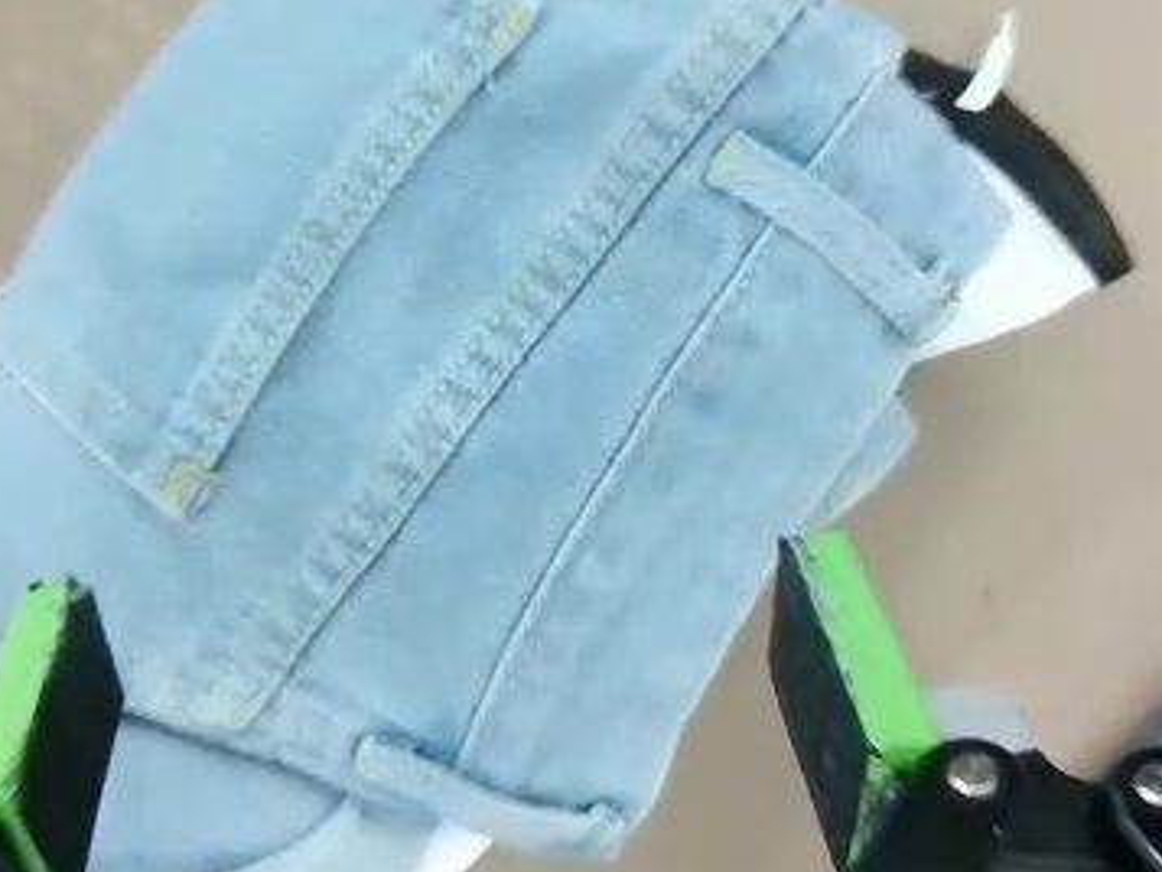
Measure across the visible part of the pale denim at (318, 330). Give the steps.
Physical size ≈ 17.6 cm
Edges: (97, 137), (713, 673)
Apparent size = √((713 − 97)² + (673 − 137)²) = 817 px
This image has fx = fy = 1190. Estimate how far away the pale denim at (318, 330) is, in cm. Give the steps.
Depth = focal length × physical size ÷ apparent size = 1190 × 17.6 ÷ 817 = 25.6 cm
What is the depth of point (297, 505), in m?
0.239
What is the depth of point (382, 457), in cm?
24.2
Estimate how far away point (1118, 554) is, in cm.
30.2
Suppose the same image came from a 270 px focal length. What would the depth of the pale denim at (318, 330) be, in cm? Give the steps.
Depth = focal length × physical size ÷ apparent size = 270 × 17.6 ÷ 817 = 5.8 cm
